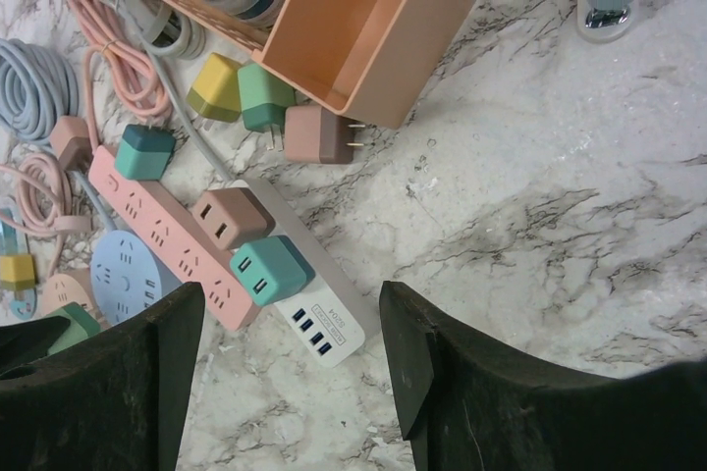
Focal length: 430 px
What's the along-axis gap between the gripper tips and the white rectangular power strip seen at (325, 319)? About 7 centimeters.
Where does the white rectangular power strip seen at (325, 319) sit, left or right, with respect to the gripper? Right.
